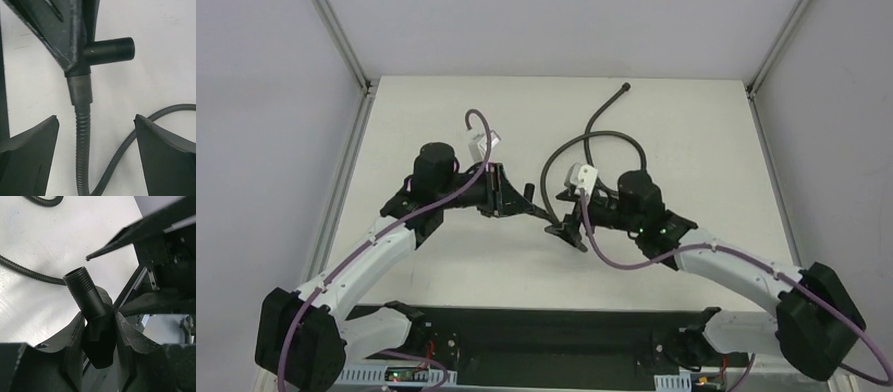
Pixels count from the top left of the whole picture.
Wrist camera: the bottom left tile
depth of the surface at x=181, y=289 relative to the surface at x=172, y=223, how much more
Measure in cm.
3.8 cm.
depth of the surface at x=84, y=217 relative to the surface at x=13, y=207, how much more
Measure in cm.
12.5 cm.
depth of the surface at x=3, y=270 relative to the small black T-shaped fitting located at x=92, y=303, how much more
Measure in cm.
14.4 cm.
